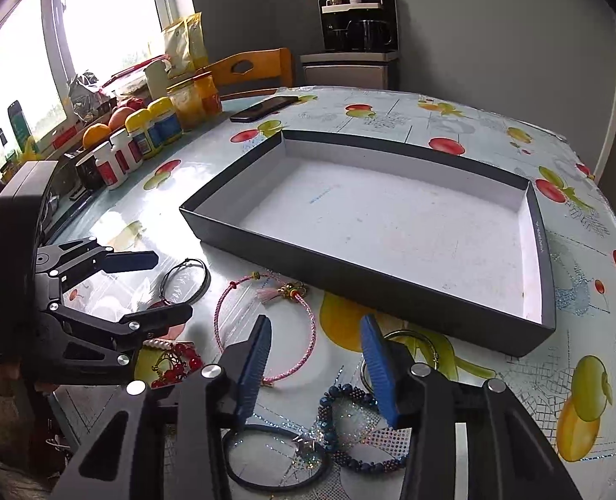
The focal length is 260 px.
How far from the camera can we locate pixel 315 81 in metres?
1.01

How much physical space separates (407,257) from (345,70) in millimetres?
1074

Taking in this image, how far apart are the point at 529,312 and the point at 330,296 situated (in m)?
0.15

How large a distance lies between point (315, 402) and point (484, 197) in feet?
0.80

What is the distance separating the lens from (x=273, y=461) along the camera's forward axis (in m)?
0.11

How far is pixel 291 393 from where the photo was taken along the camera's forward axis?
0.443ft

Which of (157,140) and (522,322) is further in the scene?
(157,140)

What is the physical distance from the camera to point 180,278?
21.0cm

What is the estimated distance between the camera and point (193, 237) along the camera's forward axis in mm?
247

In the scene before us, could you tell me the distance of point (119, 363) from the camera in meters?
0.10

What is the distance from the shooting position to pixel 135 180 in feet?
1.30

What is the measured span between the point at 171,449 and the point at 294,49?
173.4 cm

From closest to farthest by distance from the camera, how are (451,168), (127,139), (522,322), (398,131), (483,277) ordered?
(522,322) < (483,277) < (451,168) < (398,131) < (127,139)

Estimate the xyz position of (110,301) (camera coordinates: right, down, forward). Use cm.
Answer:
(-19.9, 5.0, 20.3)

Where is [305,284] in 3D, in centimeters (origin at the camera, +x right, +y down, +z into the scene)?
(-0.2, 2.5, 18.8)

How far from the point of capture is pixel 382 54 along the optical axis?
81.0cm

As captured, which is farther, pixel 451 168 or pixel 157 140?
pixel 157 140

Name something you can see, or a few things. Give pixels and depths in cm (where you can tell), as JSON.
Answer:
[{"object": "pink cord bracelet", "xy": [312, 328]}, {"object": "wooden chair", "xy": [249, 69], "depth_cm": 73.0}, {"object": "black hair tie", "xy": [275, 455]}, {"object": "black phone", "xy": [264, 108], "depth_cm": 50.9}, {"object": "dark blue beaded bracelet", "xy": [351, 430]}, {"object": "metal ring", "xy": [405, 341]}]
